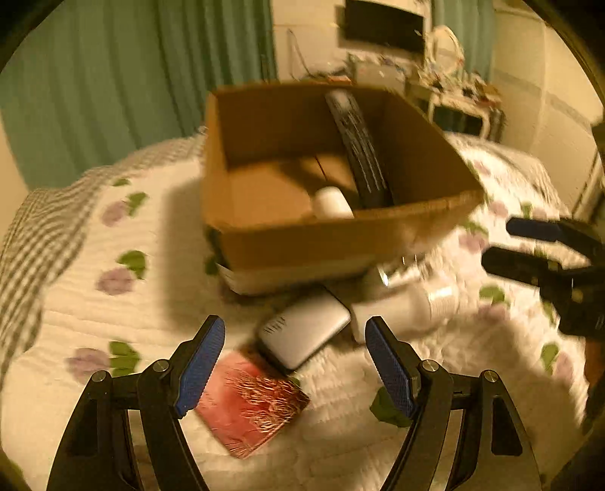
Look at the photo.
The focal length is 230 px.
The flat case near column 306, row 332 has a depth from the camera of 15.7 centimetres.
Judging by eye, the card near column 249, row 404 is 13.4 centimetres from the camera.
The spot at pixel column 360, row 385 is at a depth of 14.7 centimetres.
In terms of distance to the camera, between the spot at pixel column 337, row 260 and the spot at pixel column 200, row 125 the larger belongs to the spot at pixel column 200, row 125.
The spot at pixel column 433, row 296 has a depth from the camera of 15.4 centimetres.
In camera coordinates, the spot at pixel column 432, row 355 has a depth of 16.4 centimetres.
Of the spot at pixel column 167, row 128 and the spot at pixel column 481, row 334, the one in front from the camera's view is the spot at pixel column 481, row 334.
